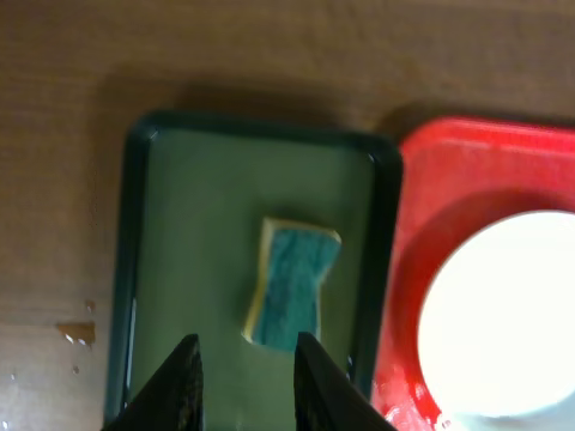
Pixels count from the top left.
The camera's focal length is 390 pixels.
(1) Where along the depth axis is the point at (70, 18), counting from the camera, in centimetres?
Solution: Around 27 centimetres.
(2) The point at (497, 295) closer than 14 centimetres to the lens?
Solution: No.
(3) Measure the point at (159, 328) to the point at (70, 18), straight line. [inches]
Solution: Around 10 inches.
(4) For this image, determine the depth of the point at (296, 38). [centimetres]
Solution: Around 30 centimetres.
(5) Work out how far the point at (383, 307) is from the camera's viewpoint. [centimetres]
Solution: Around 29 centimetres.
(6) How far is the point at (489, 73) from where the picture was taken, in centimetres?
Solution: Around 32 centimetres.
